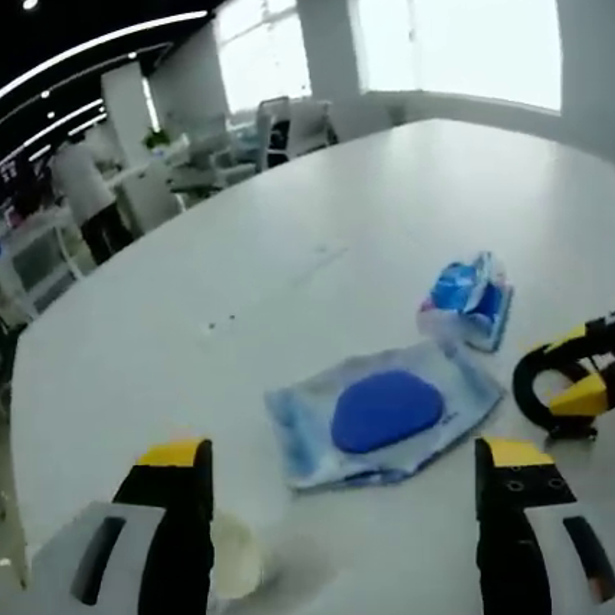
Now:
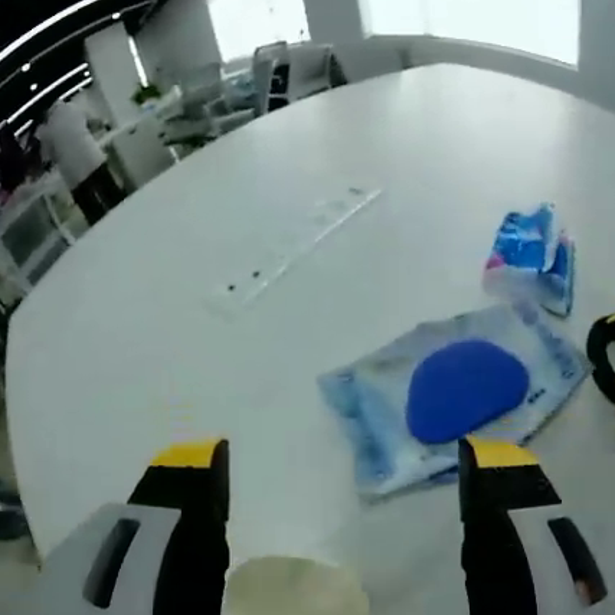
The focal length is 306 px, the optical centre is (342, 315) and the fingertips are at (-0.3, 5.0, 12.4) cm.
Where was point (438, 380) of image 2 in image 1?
[360, 402]
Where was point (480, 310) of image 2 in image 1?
[407, 346]
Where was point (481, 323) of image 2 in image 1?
[406, 357]
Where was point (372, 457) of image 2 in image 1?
[299, 459]
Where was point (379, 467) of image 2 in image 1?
[304, 467]
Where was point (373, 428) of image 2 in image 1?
[303, 437]
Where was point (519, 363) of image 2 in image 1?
[435, 390]
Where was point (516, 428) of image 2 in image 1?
[428, 445]
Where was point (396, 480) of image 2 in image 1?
[315, 478]
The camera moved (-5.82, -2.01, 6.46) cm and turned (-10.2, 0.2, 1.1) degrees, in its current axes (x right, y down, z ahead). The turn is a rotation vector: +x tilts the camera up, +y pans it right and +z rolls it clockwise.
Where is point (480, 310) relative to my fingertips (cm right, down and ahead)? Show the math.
In image 1: (407, 346)
Lens distortion: too large to triangulate
Depth ≈ 25.7 cm
Right of the camera ≈ 12.5 cm
Down from the camera ≈ -0.5 cm
From the fingertips = (right, down, depth) − fingertips = (12.5, -0.5, 25.7) − (-0.3, 5.0, 12.4) = (12.8, -5.5, 13.3) cm
Between the fingers? no
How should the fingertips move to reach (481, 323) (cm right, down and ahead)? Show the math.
In image 1: (406, 357)
Lens distortion: too large to triangulate
Depth ≈ 25.0 cm
Right of the camera ≈ 12.3 cm
Down from the camera ≈ 0.7 cm
From the fingertips = (right, down, depth) − fingertips = (12.3, 0.7, 25.0) − (-0.3, 5.0, 12.4) = (12.6, -4.3, 12.6) cm
Between the fingers? no
